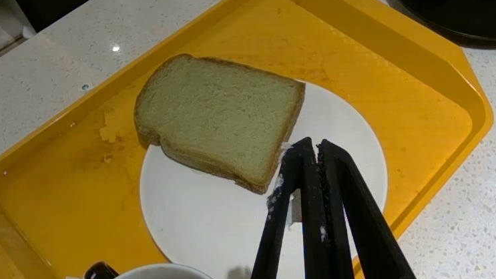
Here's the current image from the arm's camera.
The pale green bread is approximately 132mm in width.
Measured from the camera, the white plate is 354mm away.
